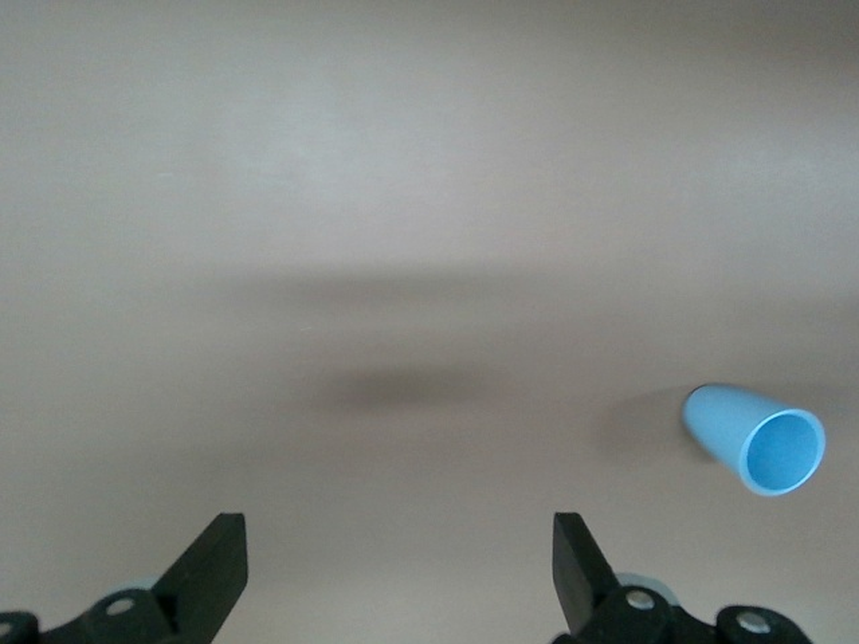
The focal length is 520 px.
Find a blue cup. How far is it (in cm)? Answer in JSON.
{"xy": [771, 442], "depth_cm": 49.8}
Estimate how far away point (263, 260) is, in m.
0.444
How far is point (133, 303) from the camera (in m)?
0.438
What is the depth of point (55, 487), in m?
0.469
